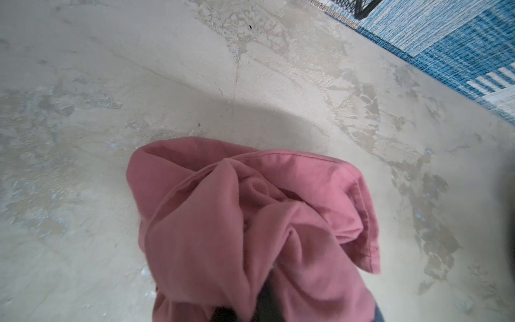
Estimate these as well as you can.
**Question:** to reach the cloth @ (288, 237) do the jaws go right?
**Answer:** Yes.

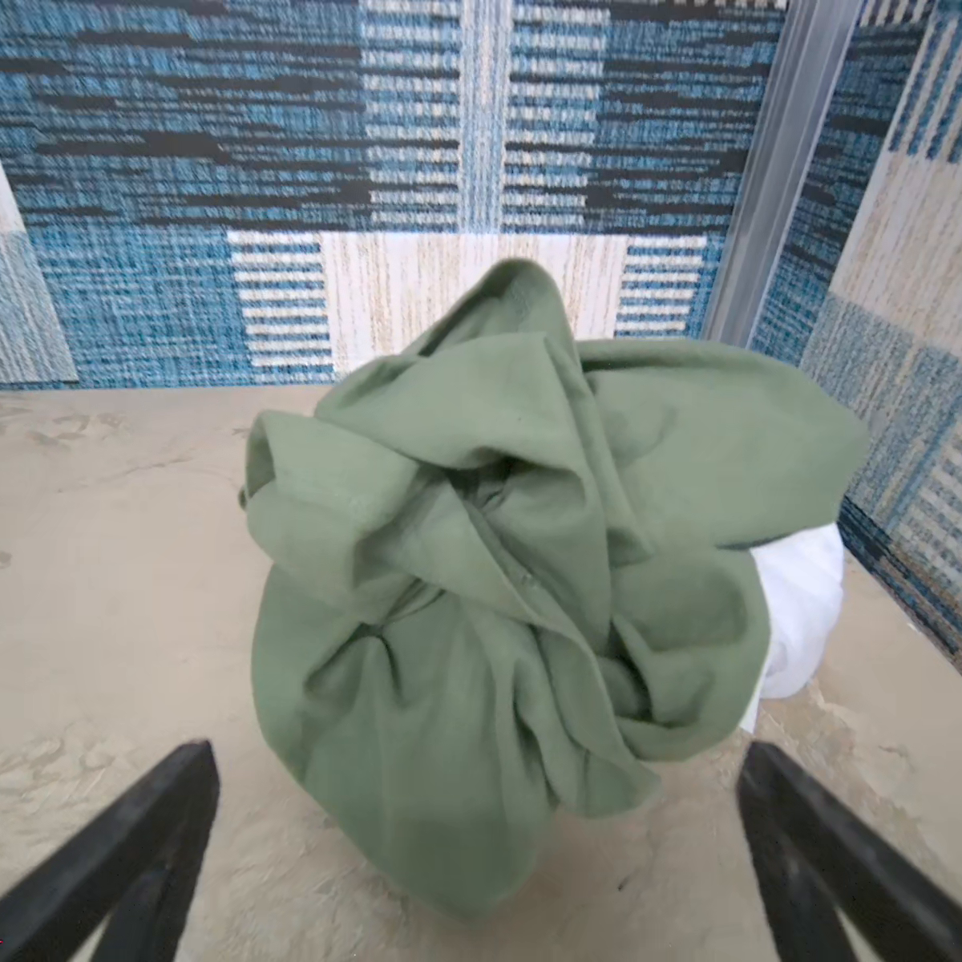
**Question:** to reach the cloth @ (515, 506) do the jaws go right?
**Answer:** Yes.

